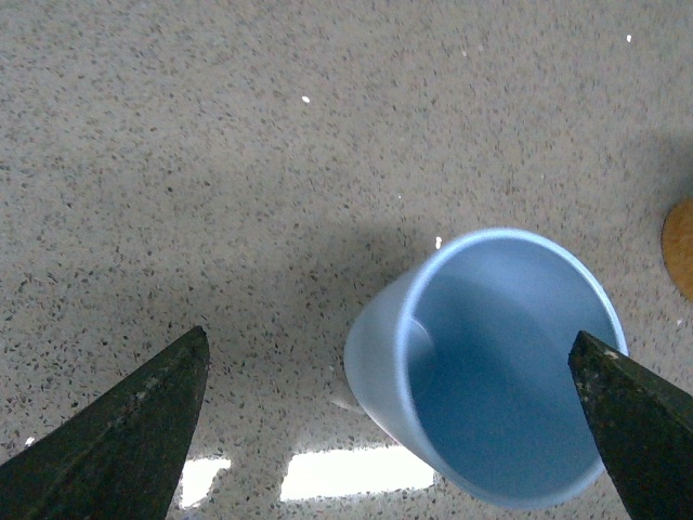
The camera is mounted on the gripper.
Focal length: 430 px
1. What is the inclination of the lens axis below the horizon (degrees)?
71
